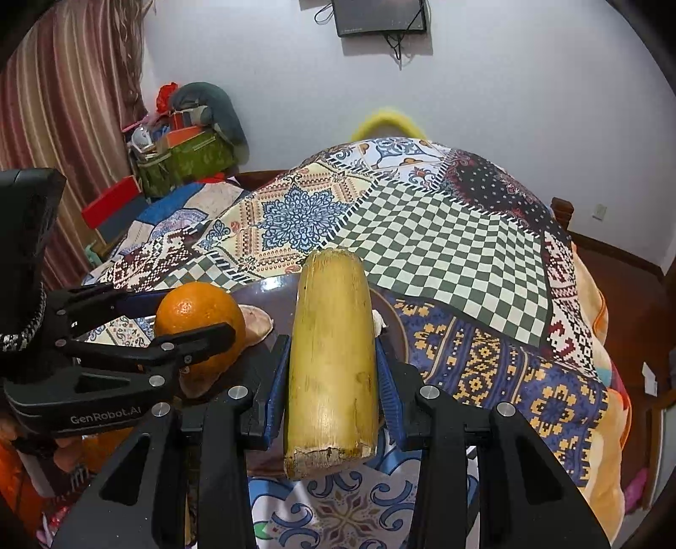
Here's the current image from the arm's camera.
* **which nearer the spot at pixel column 277, row 360 vs the spot at pixel column 282, row 186:** spot at pixel column 277, row 360
* **distance from the spot at pixel column 511, row 346 to the spot at pixel column 253, row 291 (centimetres):** 24.2
* **distance between the spot at pixel column 277, row 360 and the spot at pixel column 130, row 328 (centimetres):** 23.5
* **farther of the spot at pixel column 346, row 504 and the spot at pixel column 469, row 366:** spot at pixel column 469, row 366
